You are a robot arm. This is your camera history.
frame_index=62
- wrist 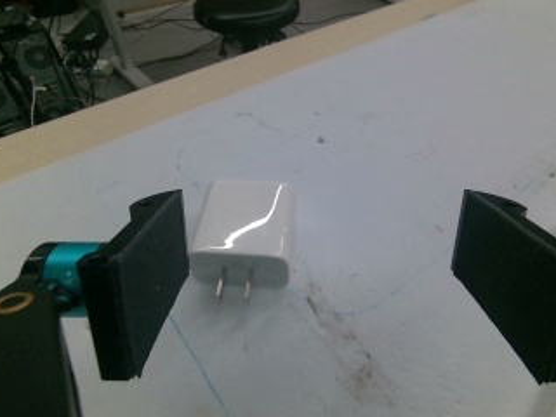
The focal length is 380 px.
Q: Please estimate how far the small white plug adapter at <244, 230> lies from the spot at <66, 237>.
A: 11.0cm
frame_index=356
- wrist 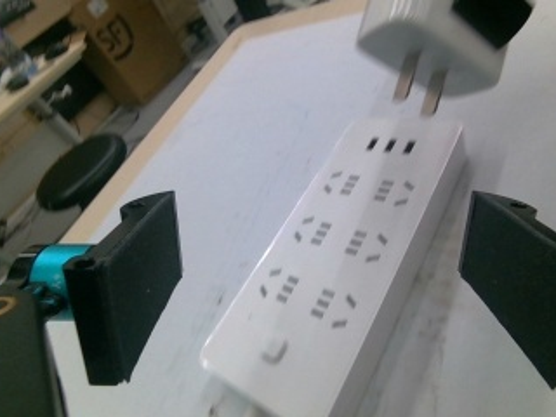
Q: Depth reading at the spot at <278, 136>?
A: 38.7cm
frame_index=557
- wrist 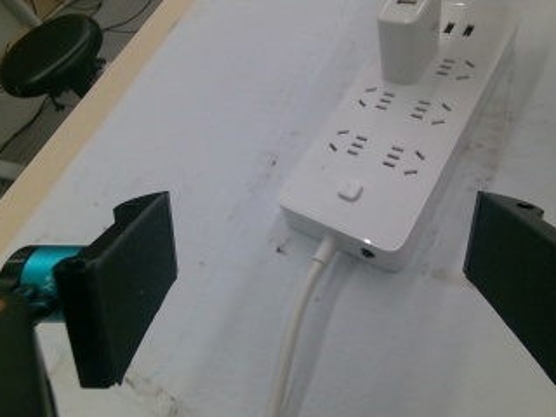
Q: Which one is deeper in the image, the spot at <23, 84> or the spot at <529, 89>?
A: the spot at <23, 84>
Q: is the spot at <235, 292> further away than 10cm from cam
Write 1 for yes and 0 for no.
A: 1
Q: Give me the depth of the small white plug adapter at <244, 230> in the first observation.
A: 17.6cm
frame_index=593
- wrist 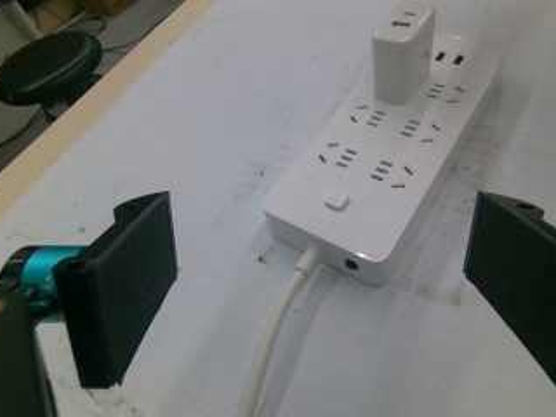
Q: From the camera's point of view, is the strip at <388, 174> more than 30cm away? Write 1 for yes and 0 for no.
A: 0
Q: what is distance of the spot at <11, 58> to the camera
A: 111.8cm
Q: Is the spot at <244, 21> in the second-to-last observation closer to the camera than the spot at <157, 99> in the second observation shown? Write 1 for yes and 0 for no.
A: 1
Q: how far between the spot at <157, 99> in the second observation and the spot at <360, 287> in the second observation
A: 254.5cm
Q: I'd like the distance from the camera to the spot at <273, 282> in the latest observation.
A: 23.8cm
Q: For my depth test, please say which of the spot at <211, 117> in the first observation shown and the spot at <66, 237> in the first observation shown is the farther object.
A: the spot at <211, 117> in the first observation shown
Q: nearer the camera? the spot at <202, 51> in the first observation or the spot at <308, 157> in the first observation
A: the spot at <308, 157> in the first observation
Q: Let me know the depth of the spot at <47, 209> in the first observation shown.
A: 22.9cm
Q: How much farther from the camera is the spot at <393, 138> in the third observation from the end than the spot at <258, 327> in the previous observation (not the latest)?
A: 3.6cm
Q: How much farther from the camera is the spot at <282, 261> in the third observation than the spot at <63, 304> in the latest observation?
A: 18.2cm
